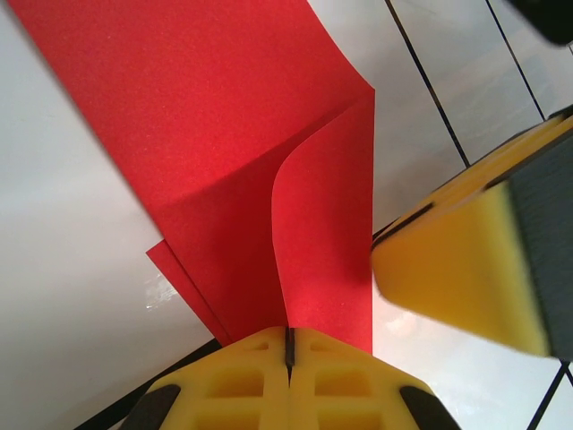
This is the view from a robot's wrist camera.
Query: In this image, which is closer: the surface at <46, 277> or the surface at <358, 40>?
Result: surface at <46, 277>
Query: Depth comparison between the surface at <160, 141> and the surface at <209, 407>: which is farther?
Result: surface at <160, 141>
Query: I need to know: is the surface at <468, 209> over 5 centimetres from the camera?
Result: Yes.
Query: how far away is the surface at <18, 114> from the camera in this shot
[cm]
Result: 8.0
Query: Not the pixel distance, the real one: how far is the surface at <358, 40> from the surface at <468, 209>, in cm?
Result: 10.3
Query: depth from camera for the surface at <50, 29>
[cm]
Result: 8.7
